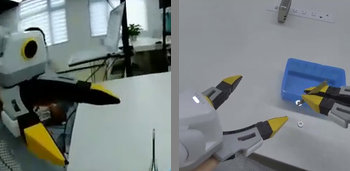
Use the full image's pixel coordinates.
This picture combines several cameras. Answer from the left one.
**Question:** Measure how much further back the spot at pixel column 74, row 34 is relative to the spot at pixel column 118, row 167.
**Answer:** About 4.05 m further away.

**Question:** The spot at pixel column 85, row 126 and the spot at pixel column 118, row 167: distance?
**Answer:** About 0.17 m.

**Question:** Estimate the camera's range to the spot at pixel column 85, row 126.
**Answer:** The depth is 0.42 m.

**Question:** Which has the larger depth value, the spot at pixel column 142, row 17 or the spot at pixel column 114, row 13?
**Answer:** Farther: the spot at pixel column 142, row 17

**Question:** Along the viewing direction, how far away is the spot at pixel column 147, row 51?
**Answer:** It's about 2.55 m away.

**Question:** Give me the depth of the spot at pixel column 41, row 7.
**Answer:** It's about 4.15 m away.

